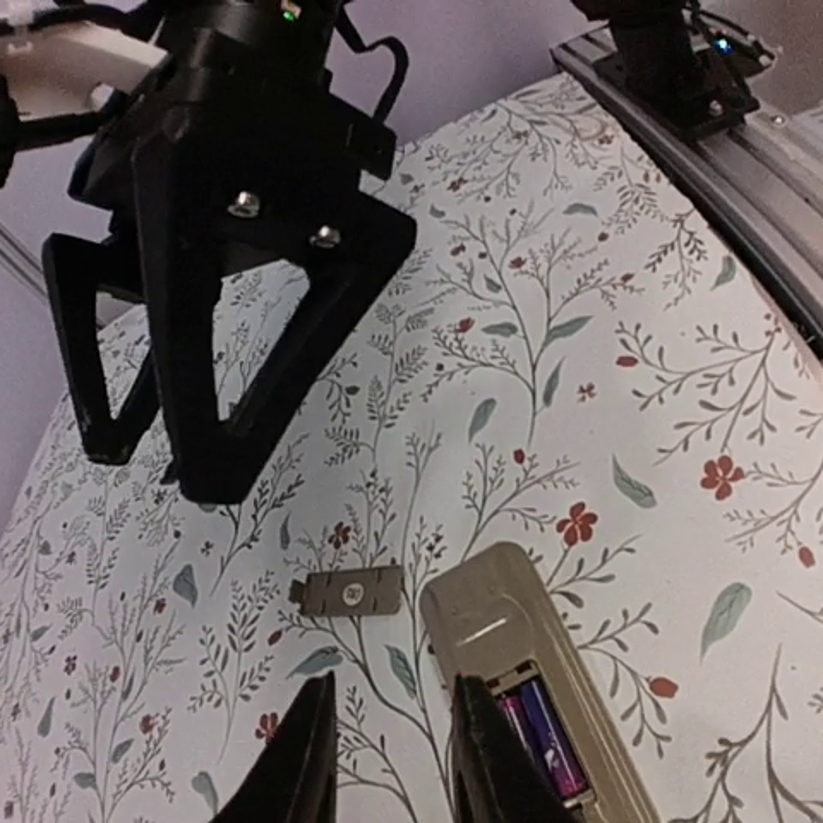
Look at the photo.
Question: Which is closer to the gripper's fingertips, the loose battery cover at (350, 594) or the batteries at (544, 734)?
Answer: the batteries

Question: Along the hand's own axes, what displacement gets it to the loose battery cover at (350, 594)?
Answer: 2.1 cm to the left, 10.8 cm down, 13.8 cm forward

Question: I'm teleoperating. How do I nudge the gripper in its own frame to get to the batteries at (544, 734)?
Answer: 4.9 cm to the right, 8.2 cm down, 4.2 cm forward

